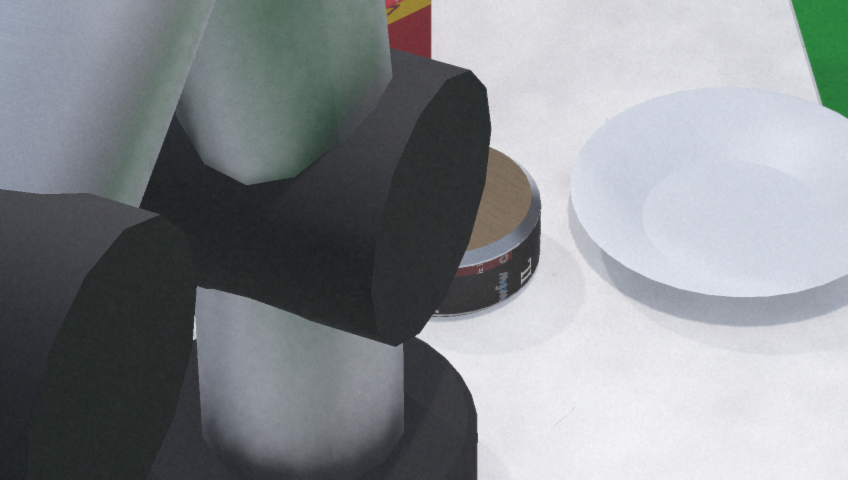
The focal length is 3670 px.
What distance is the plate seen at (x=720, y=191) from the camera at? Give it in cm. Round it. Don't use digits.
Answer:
one hundred fifty-nine centimetres
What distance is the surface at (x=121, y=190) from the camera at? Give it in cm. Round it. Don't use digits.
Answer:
one hundred ten centimetres
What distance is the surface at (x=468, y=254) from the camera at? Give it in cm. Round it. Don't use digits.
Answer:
one hundred fifty-two centimetres
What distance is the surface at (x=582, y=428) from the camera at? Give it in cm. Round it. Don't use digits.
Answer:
one hundred forty-nine centimetres
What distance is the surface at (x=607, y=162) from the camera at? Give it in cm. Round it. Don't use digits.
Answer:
one hundred fifty-nine centimetres
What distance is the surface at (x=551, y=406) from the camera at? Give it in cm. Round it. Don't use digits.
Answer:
one hundred fifty centimetres
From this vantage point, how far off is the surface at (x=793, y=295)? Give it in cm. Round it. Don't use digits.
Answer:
one hundred fifty-five centimetres
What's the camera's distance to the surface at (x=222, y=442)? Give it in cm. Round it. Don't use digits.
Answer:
one hundred forty-one centimetres
